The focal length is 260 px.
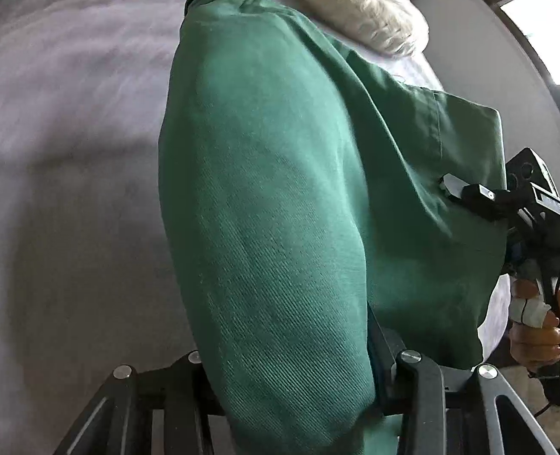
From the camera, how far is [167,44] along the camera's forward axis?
0.250 meters

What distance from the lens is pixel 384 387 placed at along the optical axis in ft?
0.208

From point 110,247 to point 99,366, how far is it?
10.0 centimetres

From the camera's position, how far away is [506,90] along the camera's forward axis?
52.6 cm

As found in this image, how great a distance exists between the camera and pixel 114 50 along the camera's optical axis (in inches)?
8.65

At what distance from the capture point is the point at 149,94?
0.739 feet

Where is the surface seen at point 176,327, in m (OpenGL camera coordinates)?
(-0.087, -0.081, -0.195)

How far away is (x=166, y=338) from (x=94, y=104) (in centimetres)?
23.8

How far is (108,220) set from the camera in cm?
19.1

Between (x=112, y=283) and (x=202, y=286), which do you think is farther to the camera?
(x=112, y=283)

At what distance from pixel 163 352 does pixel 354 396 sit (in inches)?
6.99

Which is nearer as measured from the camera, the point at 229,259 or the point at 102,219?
the point at 229,259

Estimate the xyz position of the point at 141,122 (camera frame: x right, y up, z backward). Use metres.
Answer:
(-0.138, 0.103, -0.218)

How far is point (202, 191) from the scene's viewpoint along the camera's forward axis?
0.235 ft

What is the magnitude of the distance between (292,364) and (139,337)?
0.176m

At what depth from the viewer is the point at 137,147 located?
0.214 m

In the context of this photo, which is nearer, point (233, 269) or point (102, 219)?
point (233, 269)
